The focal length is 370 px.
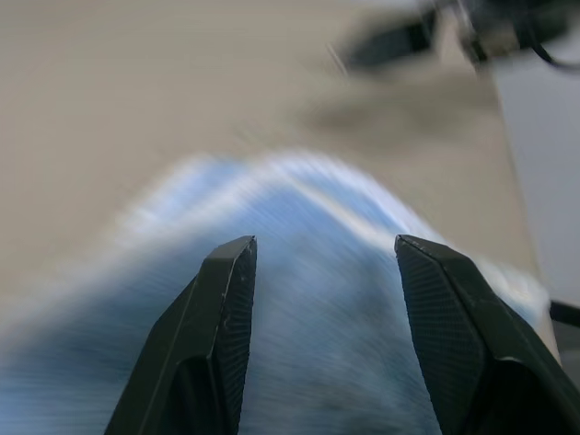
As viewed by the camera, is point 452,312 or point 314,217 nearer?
point 452,312

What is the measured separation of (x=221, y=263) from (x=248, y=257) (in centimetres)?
1.3

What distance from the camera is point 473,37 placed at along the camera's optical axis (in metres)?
0.185

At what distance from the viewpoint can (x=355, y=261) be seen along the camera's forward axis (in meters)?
0.118

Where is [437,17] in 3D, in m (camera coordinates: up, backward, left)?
(0.110, -0.196, -0.081)

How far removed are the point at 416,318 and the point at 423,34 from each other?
0.169m

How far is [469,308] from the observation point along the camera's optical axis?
2.58 inches

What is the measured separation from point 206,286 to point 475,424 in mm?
56

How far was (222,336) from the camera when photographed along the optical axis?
0.219 feet

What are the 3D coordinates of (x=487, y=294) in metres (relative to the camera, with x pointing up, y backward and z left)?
(-0.015, -0.069, -0.038)

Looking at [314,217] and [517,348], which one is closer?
[517,348]

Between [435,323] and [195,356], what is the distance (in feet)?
0.162

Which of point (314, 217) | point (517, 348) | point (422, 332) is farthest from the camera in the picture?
point (314, 217)

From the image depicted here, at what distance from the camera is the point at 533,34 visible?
0.170m

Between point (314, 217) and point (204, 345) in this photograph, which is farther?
point (314, 217)

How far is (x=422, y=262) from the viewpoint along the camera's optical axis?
0.280 ft

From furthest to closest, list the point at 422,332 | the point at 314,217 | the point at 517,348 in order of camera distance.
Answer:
1. the point at 314,217
2. the point at 422,332
3. the point at 517,348

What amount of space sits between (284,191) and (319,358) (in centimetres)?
6.0

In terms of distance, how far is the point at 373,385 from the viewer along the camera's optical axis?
9.7 centimetres

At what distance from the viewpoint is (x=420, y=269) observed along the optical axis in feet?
0.285

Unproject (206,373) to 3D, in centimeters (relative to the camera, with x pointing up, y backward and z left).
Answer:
(-2.6, -6.0, 1.4)

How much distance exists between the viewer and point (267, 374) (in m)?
0.095

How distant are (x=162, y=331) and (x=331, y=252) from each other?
2.64 inches
